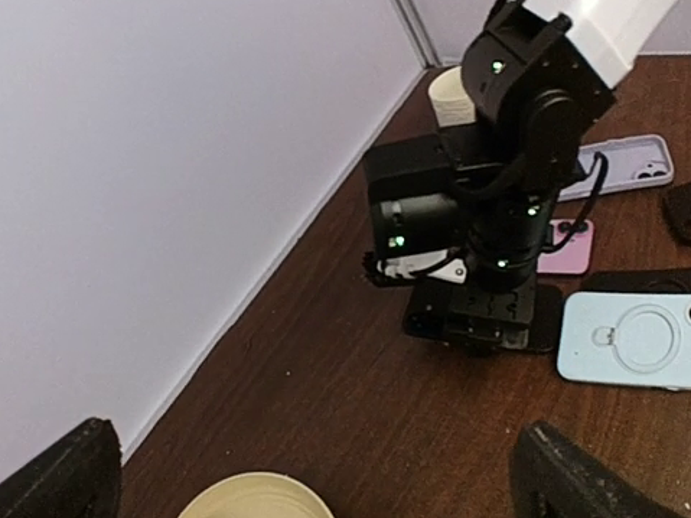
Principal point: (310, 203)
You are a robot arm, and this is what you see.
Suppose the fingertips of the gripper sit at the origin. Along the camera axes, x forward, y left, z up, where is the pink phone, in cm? 32.8, -25.2, -0.2
